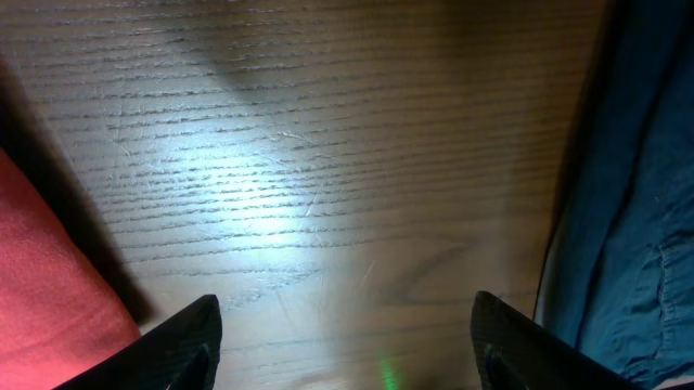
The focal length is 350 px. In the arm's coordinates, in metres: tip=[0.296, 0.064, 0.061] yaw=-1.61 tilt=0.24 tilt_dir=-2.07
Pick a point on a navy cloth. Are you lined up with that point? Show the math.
Navy cloth: at (620, 298)
Where the gripper would land: (308, 188)
Gap right in the image ≈ 0.177 m
Gap up in the image ≈ -0.080 m
Image right, in the arm's axes = (cos(yaw), sin(yaw)) = (cos(-1.61), sin(-1.61)) = (-0.039, -0.999)
Image up, in the arm's axes = (-sin(yaw), cos(yaw)) = (0.999, -0.039)
Move = gap right · image right + gap up · image up = 0.177 · (-0.039, -0.999) + (-0.080) · (0.999, -0.039) = (-0.087, -0.174) m
Goal = tip + move = (0.296, 0.064) + (-0.087, -0.174) = (0.209, -0.110) m
Distance to move = √((-0.087)² + (-0.174)²) = 0.195 m
Lined up (within 0.02 m)? 0.195 ≥ 0.02, so no
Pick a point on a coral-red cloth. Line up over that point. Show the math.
Coral-red cloth: at (68, 326)
Where the gripper would land: (308, 188)
Gap right in the image ≈ -0.108 m
Gap up in the image ≈ -0.048 m
Image right, in the arm's axes = (cos(yaw), sin(yaw)) = (cos(-1.61), sin(-1.61)) = (-0.039, -0.999)
Image up, in the arm's axes = (-sin(yaw), cos(yaw)) = (0.999, -0.039)
Move = gap right · image right + gap up · image up = -0.108 · (-0.039, -0.999) + (-0.048) · (0.999, -0.039) = (-0.044, 0.110) m
Goal = tip + move = (0.296, 0.064) + (-0.044, 0.110) = (0.252, 0.174) m
Distance to move = √((-0.044)² + 0.110²) = 0.118 m
Lined up already (within 0.02 m)? 0.118 ≥ 0.02, so no
